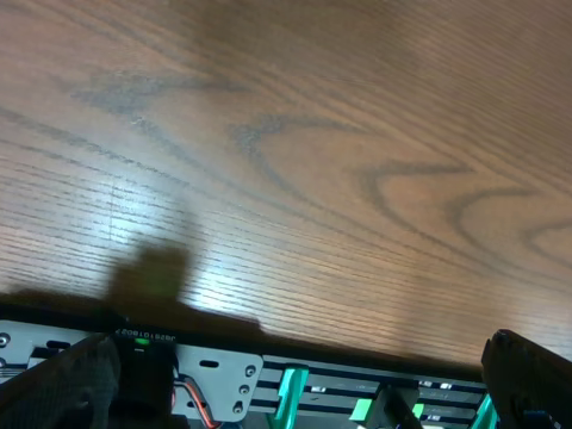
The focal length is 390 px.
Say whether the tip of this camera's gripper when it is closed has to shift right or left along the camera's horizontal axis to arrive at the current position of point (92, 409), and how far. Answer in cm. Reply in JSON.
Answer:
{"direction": "left", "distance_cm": 4.7}

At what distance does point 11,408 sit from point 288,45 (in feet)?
0.92

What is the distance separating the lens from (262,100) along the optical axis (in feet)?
0.97

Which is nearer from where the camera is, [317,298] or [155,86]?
[155,86]

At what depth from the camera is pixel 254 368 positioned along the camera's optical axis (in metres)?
0.33

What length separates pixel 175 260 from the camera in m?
0.32

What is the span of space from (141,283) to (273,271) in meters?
0.11

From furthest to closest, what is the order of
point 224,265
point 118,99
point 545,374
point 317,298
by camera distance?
point 317,298 > point 224,265 > point 118,99 > point 545,374

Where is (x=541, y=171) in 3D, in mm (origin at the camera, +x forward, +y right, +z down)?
(370, 253, -43)

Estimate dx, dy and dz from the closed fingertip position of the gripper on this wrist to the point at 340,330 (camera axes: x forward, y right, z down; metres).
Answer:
(0.273, 0.049, 0.077)

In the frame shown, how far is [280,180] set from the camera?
31.6 cm

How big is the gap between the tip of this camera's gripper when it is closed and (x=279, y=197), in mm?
230

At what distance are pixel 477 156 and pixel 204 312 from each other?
0.928ft

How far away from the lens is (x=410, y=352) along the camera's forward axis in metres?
0.39

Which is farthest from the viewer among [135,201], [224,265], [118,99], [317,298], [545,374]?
[317,298]

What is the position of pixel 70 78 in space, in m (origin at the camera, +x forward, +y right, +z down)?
(0.266, -0.145, -0.092)

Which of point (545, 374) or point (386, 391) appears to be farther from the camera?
point (386, 391)

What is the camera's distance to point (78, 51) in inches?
10.35

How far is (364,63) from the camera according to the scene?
12.00 inches

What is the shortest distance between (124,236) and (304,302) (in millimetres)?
162

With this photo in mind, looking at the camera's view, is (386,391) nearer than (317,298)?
No

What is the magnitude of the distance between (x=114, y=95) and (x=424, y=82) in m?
0.24

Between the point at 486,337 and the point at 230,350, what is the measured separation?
282 mm

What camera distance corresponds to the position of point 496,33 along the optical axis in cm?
32.2

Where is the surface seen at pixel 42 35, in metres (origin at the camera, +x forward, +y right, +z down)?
(0.256, -0.158, -0.117)

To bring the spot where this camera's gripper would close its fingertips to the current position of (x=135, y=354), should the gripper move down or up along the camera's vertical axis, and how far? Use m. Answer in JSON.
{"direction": "down", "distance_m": 0.073}

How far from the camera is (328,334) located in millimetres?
365
